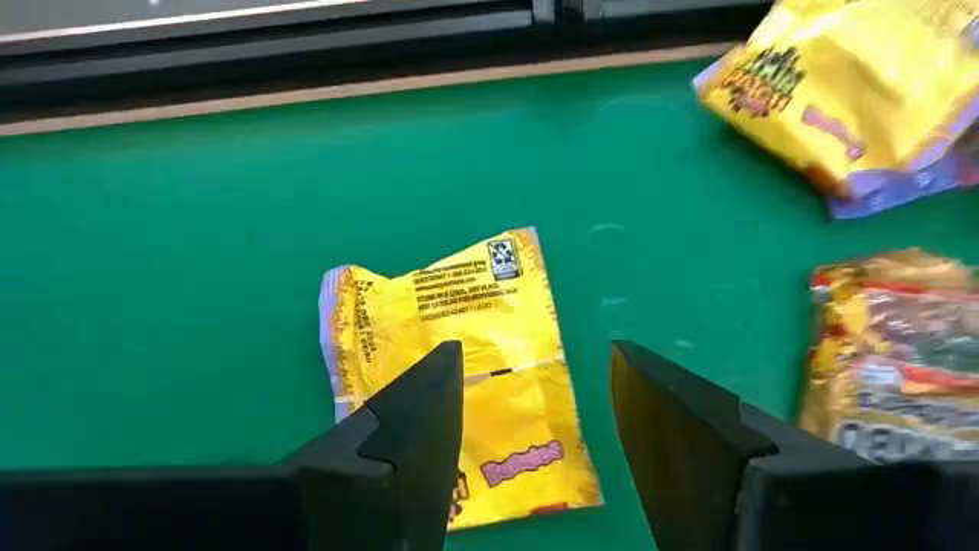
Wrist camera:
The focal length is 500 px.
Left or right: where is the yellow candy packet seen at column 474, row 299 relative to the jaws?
For the yellow candy packet seen at column 474, row 299, it's left.
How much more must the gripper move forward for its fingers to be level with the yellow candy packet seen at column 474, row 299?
Still 52 mm.
